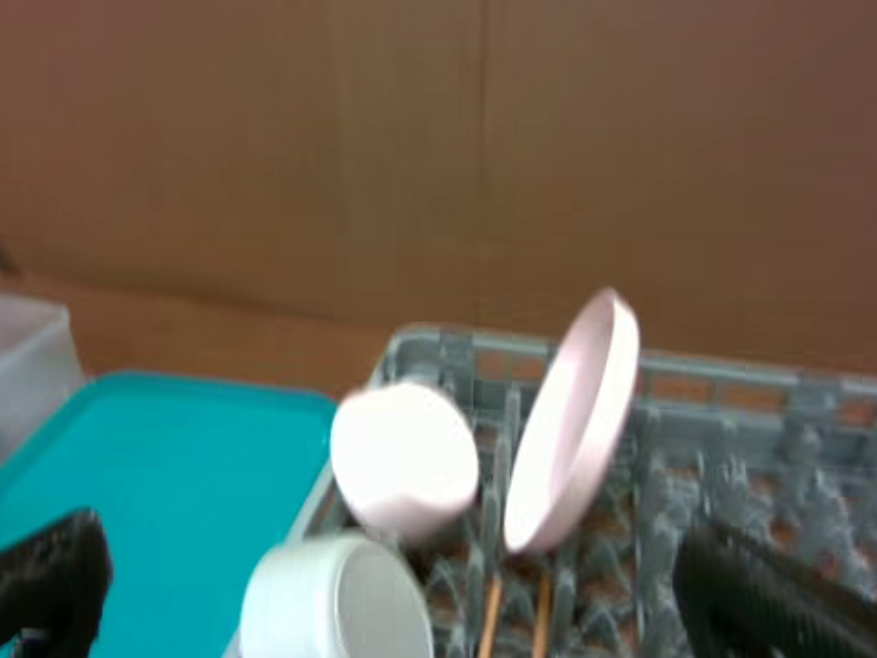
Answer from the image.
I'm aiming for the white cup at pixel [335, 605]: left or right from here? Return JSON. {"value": "left"}
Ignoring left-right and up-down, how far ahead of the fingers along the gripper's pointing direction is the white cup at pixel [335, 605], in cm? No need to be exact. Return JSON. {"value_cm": 13}
